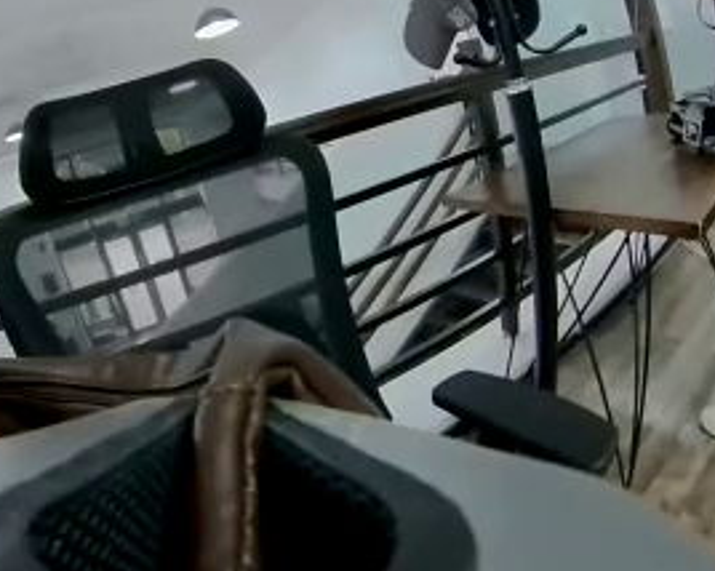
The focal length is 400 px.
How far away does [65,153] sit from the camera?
41.7cm

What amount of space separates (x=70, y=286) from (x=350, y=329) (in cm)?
41.6

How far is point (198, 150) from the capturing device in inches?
20.57

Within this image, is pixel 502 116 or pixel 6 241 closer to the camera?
pixel 6 241

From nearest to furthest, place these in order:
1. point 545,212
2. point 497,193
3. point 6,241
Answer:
point 6,241 → point 545,212 → point 497,193

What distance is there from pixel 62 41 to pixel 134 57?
34.20 inches

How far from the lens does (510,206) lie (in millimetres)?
889

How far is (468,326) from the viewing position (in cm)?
143.5

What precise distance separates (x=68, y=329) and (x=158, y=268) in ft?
0.501

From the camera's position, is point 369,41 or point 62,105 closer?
point 62,105

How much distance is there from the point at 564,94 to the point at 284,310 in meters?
1.501

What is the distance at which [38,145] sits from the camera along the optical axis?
382 mm

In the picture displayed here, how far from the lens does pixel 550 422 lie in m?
0.474

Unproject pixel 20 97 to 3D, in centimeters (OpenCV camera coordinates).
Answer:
(-362.8, -201.6, 303.4)

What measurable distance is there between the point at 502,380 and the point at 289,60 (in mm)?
4604

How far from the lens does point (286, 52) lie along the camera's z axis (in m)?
4.057

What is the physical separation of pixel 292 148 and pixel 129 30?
4.332 metres

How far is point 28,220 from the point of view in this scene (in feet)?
1.345

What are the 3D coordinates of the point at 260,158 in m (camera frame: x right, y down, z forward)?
(-0.140, -0.190, 0.573)

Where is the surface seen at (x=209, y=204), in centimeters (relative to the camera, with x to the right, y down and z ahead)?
(-20.8, -11.4, 54.0)

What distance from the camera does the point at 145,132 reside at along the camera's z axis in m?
0.489

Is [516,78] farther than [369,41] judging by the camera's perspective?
No

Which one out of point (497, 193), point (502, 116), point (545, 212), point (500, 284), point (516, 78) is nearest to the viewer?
point (516, 78)
